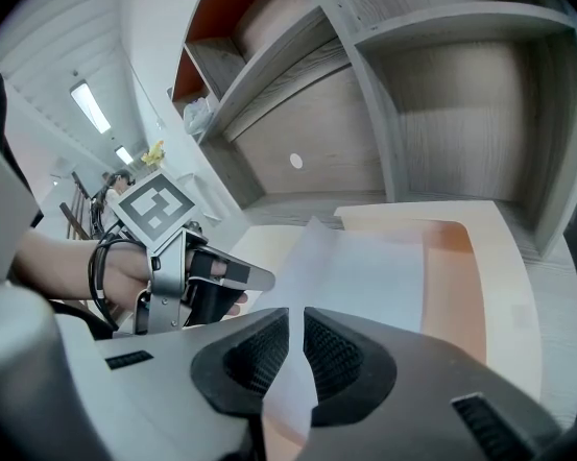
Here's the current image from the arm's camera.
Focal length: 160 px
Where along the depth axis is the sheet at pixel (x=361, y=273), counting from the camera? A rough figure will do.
21 cm from the camera.
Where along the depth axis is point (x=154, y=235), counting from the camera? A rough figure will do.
11 cm from the camera.
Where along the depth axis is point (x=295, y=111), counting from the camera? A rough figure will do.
34 cm from the camera.
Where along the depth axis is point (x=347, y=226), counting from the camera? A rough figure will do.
28 cm from the camera.
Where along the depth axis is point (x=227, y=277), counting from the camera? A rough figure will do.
15 cm from the camera.
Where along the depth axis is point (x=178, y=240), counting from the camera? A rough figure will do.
12 cm from the camera.
